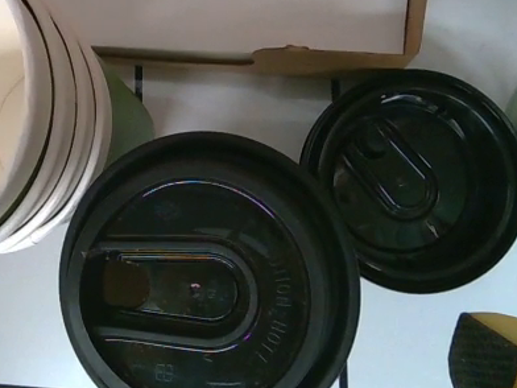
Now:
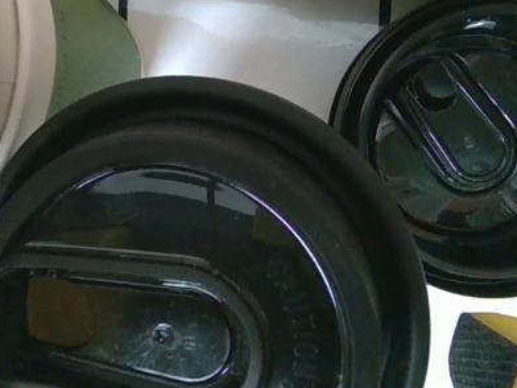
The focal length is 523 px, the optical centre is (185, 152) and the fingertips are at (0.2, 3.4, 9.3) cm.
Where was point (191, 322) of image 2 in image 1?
[213, 280]
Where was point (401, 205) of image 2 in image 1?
[355, 229]
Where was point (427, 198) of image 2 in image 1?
[375, 225]
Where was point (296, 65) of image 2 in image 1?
[272, 131]
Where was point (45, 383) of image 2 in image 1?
[118, 327]
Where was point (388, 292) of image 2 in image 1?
[335, 264]
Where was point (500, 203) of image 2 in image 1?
[428, 227]
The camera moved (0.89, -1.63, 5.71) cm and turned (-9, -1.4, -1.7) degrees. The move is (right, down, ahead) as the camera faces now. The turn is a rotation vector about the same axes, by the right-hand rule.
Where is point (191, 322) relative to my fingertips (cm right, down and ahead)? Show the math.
Match in image 1: (213, 280)
Lens distortion: small
Without the rotation = (213, 280) rotated by (9, 1.4, 1.7) degrees = (222, 197)
Shift in y = 197 − 322 = -125 px
Pixels from centre = 197 − 152 = 45 px
Depth = (focal length × move down − pixels from centre × move ahead) ÷ shift = (523 × (-1.63) − 45 × 5.71) ÷ (-125) = (-852.49 − 256.95) ÷ (-125) = -1109.44 ÷ (-125) = 8.9 cm
Right of the camera = (x − centre x) × depth ÷ focal length = (191 − 185) × 8.9 ÷ 523 = 0.1 cm
Down from the camera = (y − centre y) × depth ÷ focal length = (322 − 152) × 8.9 ÷ 523 = 2.9 cm
From the fingertips = (right, down, depth) − fingertips = (0.1, 2.9, 8.9) − (0.2, 3.4, 9.3) = (-0.1, -0.5, -0.4) cm
Between the fingers? yes
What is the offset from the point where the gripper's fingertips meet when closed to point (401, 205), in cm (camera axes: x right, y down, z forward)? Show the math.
Match in image 1: (355, 229)
Lens distortion: small
Without the rotation = (355, 229) rotated by (9, 1.4, 1.7) degrees = (366, 152)
Shift in y = 152 − 205 = -53 px
Pixels from centre = 152 − 152 = 0 px
Depth = (focal length × move down − pixels from centre × move ahead) ÷ shift = (523 × (-1.63) − 0 × 5.71) ÷ (-53) = (-852.49 − 0) ÷ (-53) = -852.49 ÷ (-53) = 16.1 cm
Right of the camera = (x − centre x) × depth ÷ focal length = (401 − 185) × 16.1 ÷ 523 = 6.6 cm
Down from the camera = (y − centre y) × depth ÷ focal length = (205 − 152) × 16.1 ÷ 523 = 1.6 cm
From the fingertips = (right, down, depth) − fingertips = (6.6, 1.6, 16.1) − (0.2, 3.4, 9.3) = (6.4, -1.8, 6.8) cm
Between the fingers? no
